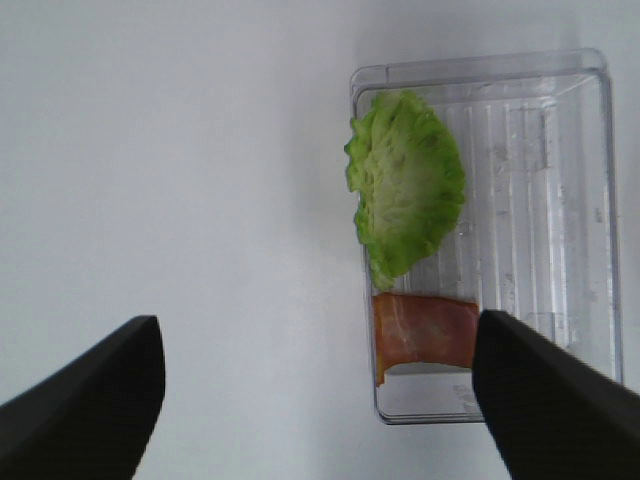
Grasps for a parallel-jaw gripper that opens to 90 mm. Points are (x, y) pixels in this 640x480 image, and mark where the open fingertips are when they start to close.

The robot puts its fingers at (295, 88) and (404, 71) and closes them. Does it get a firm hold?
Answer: No

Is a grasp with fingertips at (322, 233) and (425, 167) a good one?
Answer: Yes

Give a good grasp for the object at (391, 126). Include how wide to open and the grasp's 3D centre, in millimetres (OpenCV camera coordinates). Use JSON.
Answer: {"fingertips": [[354, 277], [487, 221]], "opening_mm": 85, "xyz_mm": [61, 19, 297]}

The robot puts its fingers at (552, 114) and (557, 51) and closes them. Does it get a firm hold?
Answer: Yes

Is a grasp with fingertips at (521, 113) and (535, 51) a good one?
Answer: Yes

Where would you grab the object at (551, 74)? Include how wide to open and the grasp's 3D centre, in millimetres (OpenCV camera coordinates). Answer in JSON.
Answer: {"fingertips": [[535, 106], [538, 59]], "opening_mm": 27, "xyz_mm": [127, -79, 290]}

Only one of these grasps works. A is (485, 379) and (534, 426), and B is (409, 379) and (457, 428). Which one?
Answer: B

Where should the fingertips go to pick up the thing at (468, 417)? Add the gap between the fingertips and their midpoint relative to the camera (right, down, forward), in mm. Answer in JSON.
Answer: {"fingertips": [[411, 385], [432, 427]], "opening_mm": 29, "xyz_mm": [64, 117, 308]}

